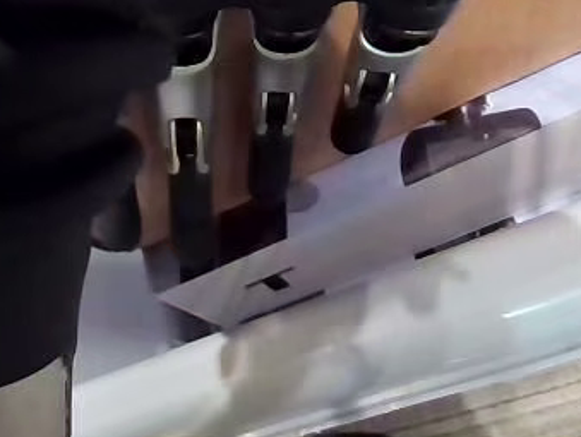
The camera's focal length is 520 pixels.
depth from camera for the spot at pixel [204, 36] roughly 0.111 m
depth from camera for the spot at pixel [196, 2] roughly 0.076 m
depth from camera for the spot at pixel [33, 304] roughly 0.059 m
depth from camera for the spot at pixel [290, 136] roughly 0.137 m
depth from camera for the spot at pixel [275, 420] roughly 0.153 m
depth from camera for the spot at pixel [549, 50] roughly 0.174 m
